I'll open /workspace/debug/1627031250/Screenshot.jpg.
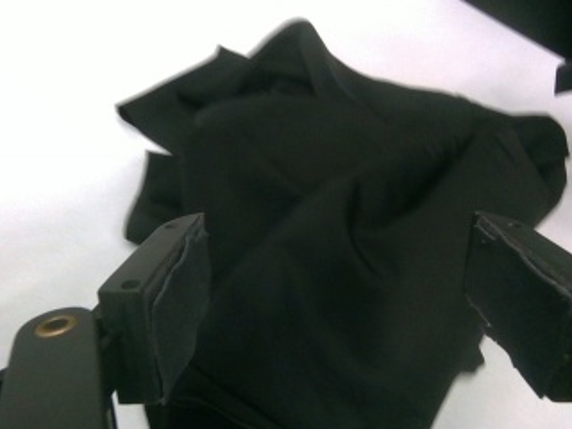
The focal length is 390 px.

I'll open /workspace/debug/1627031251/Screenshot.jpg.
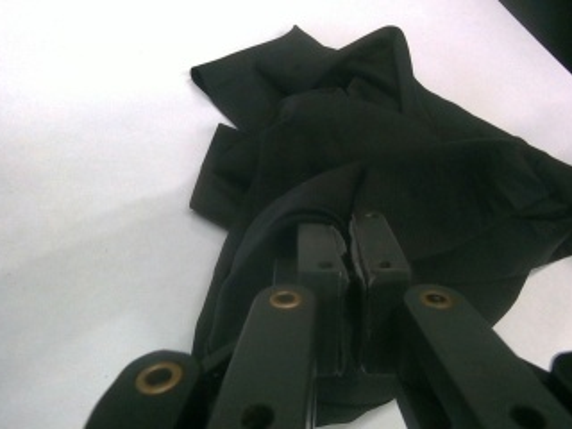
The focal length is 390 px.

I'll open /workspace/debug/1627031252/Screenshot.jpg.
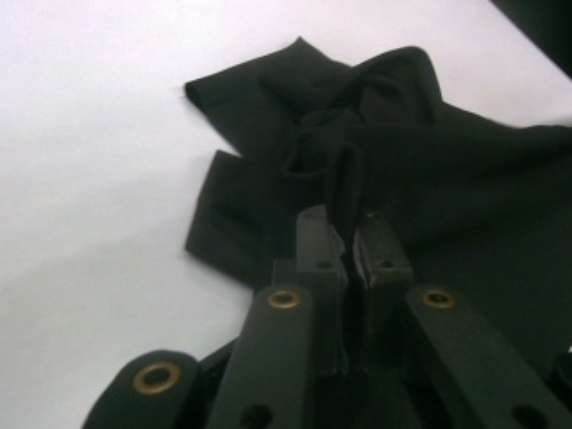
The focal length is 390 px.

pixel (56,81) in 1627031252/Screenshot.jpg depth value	17.2 cm
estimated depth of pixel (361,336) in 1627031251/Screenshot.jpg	8.0 cm
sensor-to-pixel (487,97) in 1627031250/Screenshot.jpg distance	34.1 cm
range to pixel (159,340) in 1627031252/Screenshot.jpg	13.2 cm
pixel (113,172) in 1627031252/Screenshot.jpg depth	15.9 cm
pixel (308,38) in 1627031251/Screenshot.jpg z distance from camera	27.2 cm
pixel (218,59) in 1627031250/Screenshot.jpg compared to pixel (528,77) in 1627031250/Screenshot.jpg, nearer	pixel (218,59) in 1627031250/Screenshot.jpg
